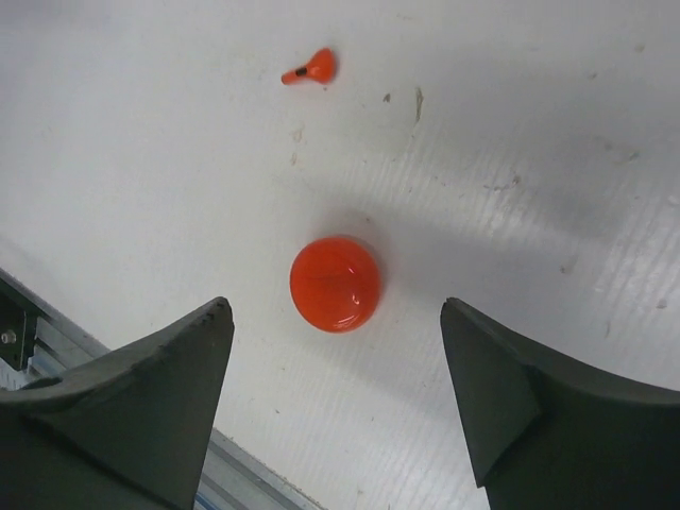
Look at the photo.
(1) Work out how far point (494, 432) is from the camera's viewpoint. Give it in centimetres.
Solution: 10.2 centimetres.
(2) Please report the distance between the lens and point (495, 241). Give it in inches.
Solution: 7.3 inches.
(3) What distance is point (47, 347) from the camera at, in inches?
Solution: 14.5 inches.
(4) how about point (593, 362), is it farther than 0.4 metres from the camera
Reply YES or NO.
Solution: NO.
